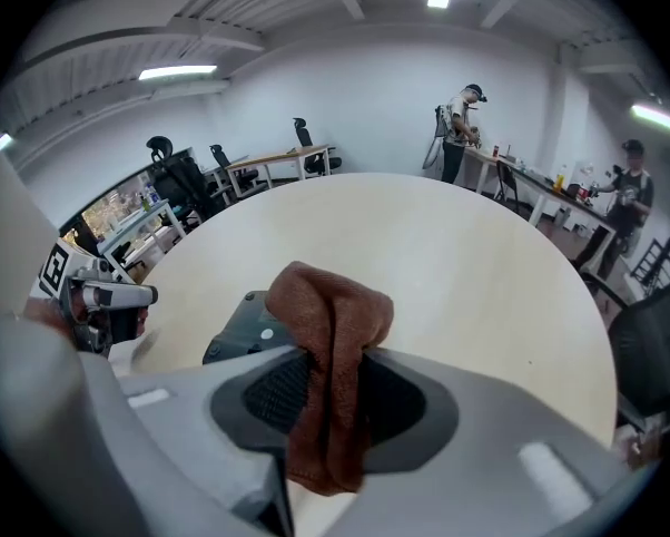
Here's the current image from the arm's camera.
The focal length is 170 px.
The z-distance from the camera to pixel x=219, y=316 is 19.8 centimeters.
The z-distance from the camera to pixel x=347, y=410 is 7.7 centimeters.
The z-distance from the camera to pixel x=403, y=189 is 45.2 centimeters.
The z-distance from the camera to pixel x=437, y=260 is 24.3 centimeters.
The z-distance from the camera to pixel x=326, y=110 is 214.2 centimeters.
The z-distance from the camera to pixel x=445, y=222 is 31.7 centimeters.
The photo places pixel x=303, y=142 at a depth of 215.5 centimeters.
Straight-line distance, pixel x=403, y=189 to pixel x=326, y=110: 294.2 centimeters.
